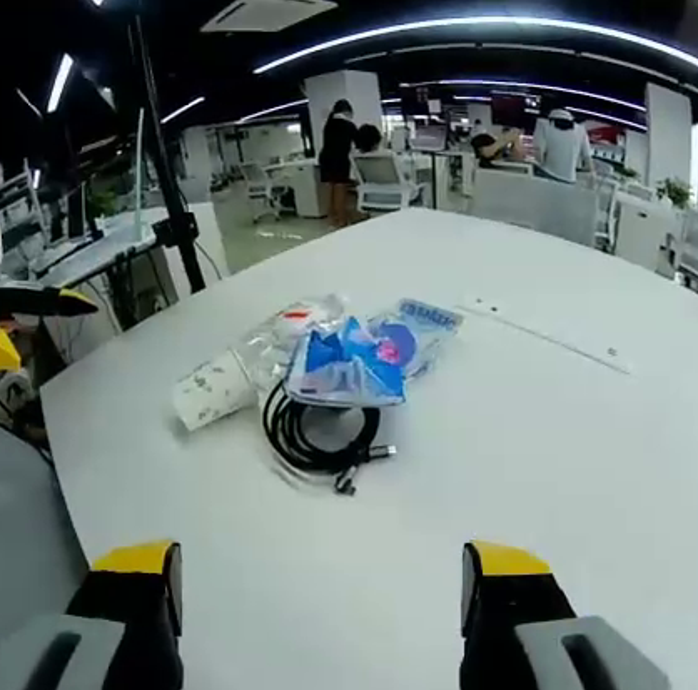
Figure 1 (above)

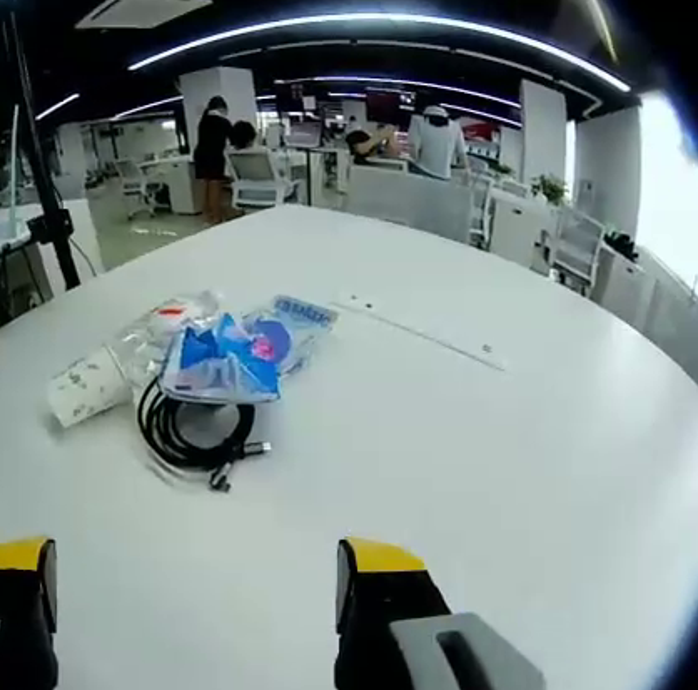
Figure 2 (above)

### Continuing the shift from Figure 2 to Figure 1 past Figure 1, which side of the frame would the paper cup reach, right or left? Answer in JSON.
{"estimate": "right"}

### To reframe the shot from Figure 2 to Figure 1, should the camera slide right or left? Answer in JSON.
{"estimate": "left"}

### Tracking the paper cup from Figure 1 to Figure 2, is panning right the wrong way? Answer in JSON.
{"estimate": "yes"}

